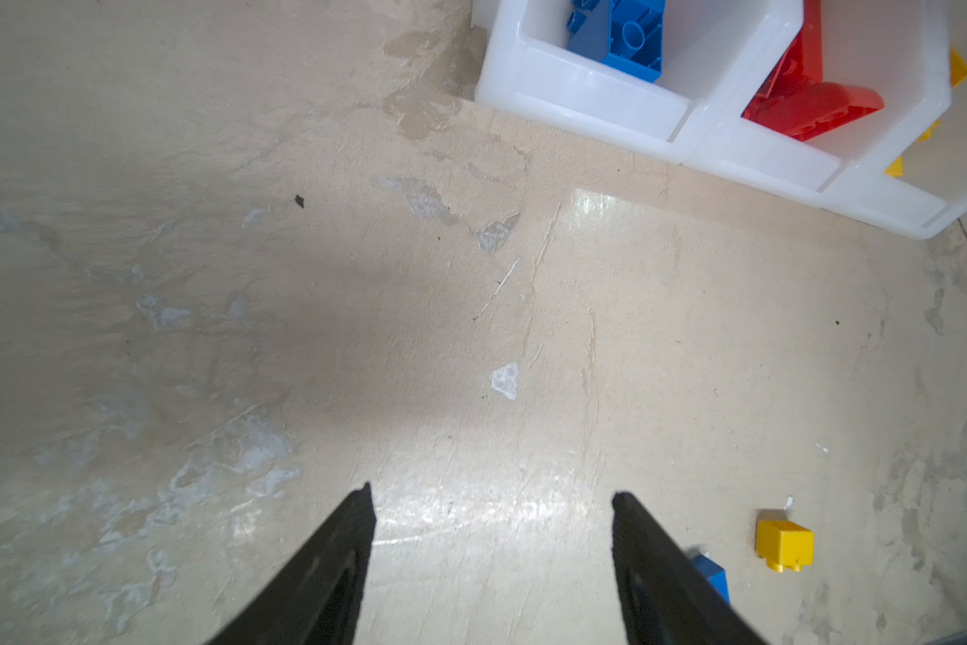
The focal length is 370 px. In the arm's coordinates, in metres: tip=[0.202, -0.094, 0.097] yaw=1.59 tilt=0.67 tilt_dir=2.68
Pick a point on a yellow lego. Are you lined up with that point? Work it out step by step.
Yellow lego: pixel (784, 547)
Spot straight below the gripper: (428, 442)
Gap right in the image ≈ 0.218 m
Gap up in the image ≈ -0.074 m
Image right, in the arm's axes = (cos(yaw), sin(yaw)) = (cos(1.59), sin(1.59)) = (-0.019, 1.000)
Image up, in the arm's axes = (-sin(yaw), cos(yaw)) = (-1.000, -0.019)
Move = gap right * image right + gap up * image up = 0.218 * (-0.019, 1.000) + (-0.074) * (-1.000, -0.019) = (0.070, 0.219) m
Target = tip + move = (0.202, -0.094) + (0.070, 0.219) = (0.272, 0.125) m
Distance to move = sqrt(0.070^2 + 0.219^2) = 0.230 m
Lined up (within 0.02 m)? 0.230 >= 0.02, so no
